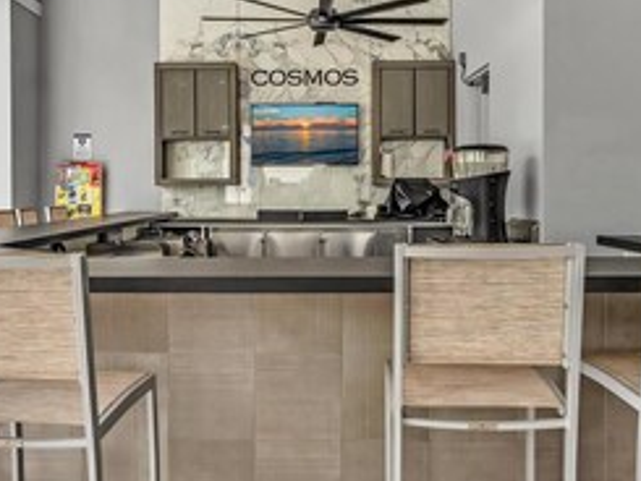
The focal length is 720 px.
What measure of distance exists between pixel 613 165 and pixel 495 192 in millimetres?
1159

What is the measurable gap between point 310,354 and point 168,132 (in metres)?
4.93

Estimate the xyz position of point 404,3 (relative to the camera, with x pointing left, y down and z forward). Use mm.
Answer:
(-560, -1607, 4783)

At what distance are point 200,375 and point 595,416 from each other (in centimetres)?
118

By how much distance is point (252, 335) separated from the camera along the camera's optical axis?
2.13 metres

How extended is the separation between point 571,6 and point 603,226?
4.21ft

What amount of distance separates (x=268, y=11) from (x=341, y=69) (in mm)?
889

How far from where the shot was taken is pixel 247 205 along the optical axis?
7002 mm

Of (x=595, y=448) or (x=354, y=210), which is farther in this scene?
(x=354, y=210)

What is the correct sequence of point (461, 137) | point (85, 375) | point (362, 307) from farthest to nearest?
point (461, 137) > point (362, 307) > point (85, 375)

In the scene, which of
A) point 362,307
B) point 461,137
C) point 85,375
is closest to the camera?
point 85,375

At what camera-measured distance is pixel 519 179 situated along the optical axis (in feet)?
15.1

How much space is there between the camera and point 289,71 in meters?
6.84

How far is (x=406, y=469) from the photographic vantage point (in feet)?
7.04

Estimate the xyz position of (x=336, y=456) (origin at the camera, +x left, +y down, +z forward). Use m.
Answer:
(-0.04, 0.63, 2.17)

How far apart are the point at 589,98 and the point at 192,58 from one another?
3.94 metres

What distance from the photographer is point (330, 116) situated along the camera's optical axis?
270 inches

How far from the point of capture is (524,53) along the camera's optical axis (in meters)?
4.50

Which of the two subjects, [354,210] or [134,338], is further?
[354,210]

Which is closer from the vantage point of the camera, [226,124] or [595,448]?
[595,448]

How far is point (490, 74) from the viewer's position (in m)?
5.35

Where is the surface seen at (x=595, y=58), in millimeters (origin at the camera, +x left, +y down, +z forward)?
(-1583, -1060, 4150)

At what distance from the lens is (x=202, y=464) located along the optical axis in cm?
217
